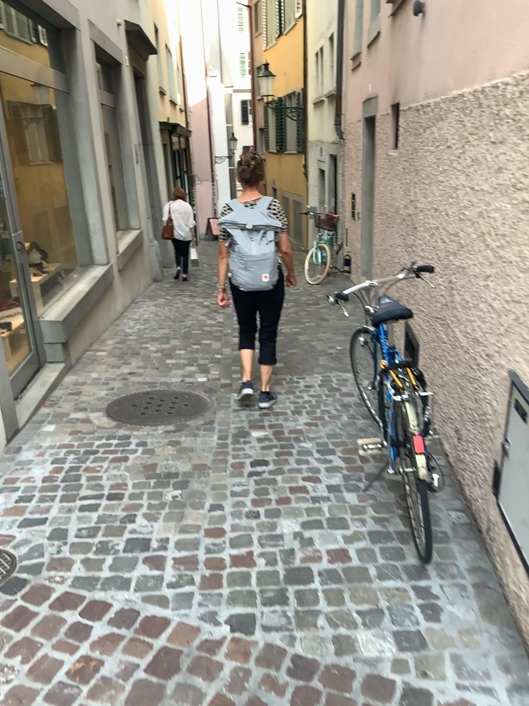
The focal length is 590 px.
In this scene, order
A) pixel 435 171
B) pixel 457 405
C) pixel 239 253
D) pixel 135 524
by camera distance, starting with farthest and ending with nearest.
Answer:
pixel 239 253 → pixel 435 171 → pixel 457 405 → pixel 135 524

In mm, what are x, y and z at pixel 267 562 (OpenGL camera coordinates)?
(15, -823, -2232)

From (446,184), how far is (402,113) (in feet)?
4.85

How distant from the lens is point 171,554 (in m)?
2.28

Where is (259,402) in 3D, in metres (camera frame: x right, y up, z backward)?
(-0.03, -0.38, -3.88)

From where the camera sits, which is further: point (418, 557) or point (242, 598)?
point (418, 557)

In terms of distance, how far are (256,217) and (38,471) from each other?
1.83m

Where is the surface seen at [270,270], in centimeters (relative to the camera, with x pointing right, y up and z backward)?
(4, 45, -358)

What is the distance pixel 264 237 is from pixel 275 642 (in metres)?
2.30

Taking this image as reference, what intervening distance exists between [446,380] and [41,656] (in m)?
2.09

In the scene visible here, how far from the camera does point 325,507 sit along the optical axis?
8.57 ft

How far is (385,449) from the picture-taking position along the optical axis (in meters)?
2.40

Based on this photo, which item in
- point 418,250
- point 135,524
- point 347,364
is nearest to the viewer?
point 135,524

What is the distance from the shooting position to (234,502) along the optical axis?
266cm

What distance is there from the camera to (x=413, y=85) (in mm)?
3805

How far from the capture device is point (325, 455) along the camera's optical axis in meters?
3.13

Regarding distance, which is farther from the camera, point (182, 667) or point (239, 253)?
point (239, 253)

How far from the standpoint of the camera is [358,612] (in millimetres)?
1974

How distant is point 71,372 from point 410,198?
2811mm

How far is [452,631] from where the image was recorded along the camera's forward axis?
74.4 inches

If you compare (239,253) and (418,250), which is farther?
(418,250)

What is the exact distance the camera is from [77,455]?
3.12m

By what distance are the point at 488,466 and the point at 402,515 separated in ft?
1.60
